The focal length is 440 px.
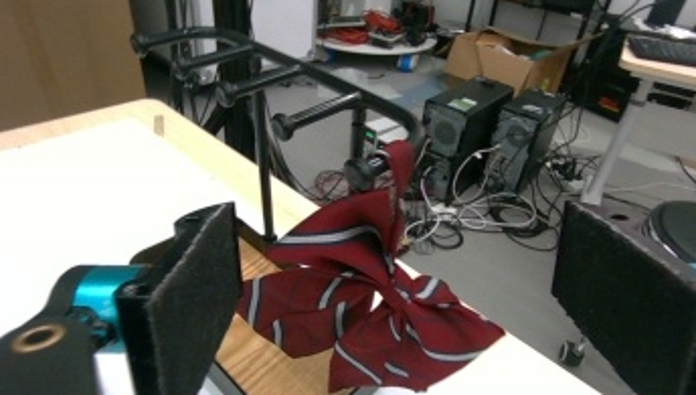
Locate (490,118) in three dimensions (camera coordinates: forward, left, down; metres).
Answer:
(1.616, -0.523, -0.288)

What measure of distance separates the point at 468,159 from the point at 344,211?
1503 mm

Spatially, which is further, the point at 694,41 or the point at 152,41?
the point at 694,41

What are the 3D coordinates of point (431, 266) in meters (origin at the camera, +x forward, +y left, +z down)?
(1.405, -0.270, 0.222)

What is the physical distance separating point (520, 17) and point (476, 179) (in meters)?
1.872

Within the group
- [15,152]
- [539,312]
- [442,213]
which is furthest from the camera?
[442,213]

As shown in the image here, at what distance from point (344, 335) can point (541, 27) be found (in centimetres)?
327.9

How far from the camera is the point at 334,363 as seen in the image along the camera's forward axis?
0.243 meters

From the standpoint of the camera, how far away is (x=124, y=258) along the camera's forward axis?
373 mm

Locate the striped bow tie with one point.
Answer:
(369, 282)

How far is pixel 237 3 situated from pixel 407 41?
6.442ft

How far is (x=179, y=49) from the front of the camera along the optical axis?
1.203 meters

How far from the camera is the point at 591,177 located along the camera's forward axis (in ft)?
5.739

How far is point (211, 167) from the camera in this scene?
0.513 meters

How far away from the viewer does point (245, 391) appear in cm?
27.6

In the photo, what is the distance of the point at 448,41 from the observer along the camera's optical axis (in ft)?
10.307

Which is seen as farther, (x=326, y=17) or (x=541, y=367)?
(x=326, y=17)

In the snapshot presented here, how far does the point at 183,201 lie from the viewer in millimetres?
446
